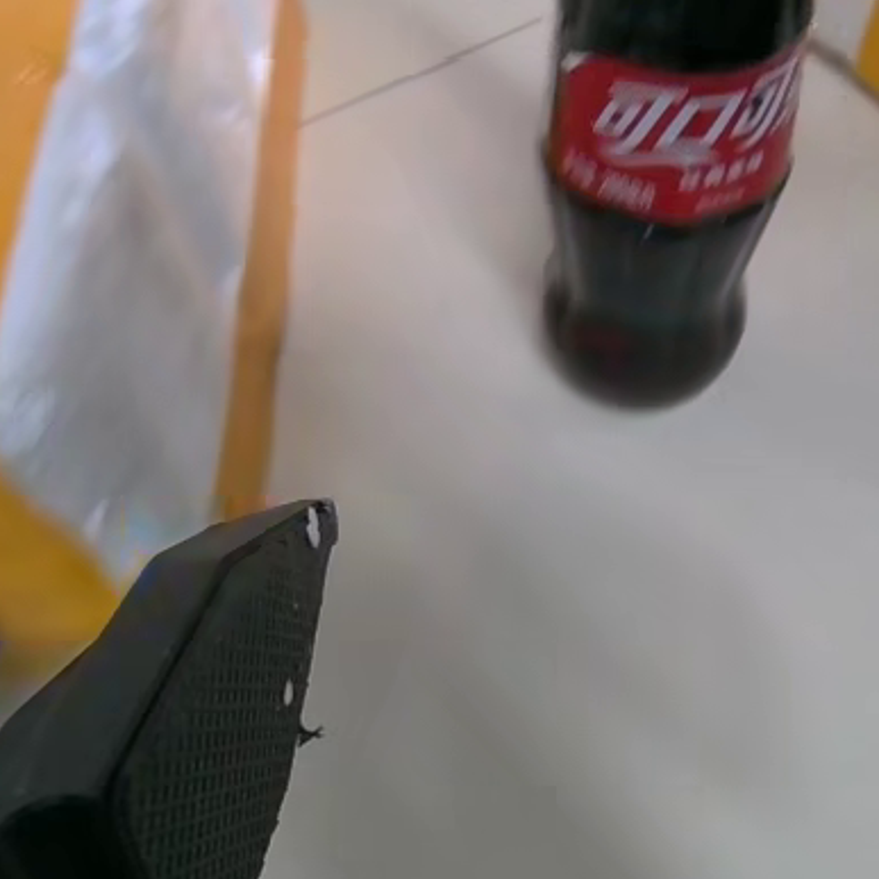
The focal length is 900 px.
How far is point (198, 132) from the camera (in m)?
0.218
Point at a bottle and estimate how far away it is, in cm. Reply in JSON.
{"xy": [684, 5], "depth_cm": 15.5}
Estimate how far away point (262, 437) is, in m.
0.239
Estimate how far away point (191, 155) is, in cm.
21.1
